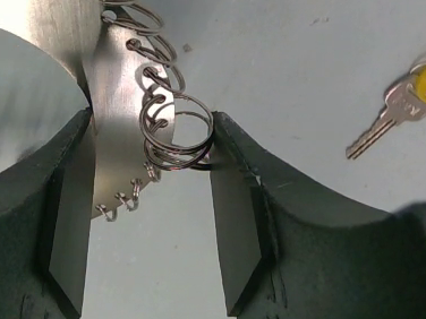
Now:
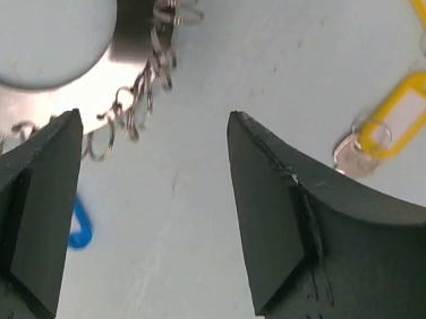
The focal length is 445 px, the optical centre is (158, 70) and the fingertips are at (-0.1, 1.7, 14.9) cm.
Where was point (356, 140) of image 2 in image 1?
[411, 83]
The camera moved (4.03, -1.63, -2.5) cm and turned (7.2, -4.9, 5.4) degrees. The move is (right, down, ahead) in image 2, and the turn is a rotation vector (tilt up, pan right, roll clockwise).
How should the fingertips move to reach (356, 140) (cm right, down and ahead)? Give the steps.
Same point in image 1: (411, 83)
Lens distortion: small
Without the rotation = (411, 83) rotated by (-7.2, 4.9, -5.4) degrees = (469, 114)
Shift in x = 469 - 356 = 113 px
Pixels from centre = 469 - 158 = 311 px
Depth = (focal length × move right - pixels from centre × move ahead) / shift = (445 × 4.03 - 311 × (-2.5)) / 113 = (1793.35 - (-777.5)) / 113 = 2570.85 / 113 = 22.8 cm
Right of the camera = (x - centre x) × depth / focal length = (356 - 158) × 22.8 / 445 = 10.1 cm
Down from the camera = (y - centre y) × depth / focal length = (140 - 70) × 22.8 / 445 = 3.6 cm
Offset = (right, down, depth) - fingertips = (10.1, 3.6, 22.8) - (-0.1, 1.7, 14.9) = (10.2, 1.9, 7.9) cm
Would closing now pinch that exact spot? no
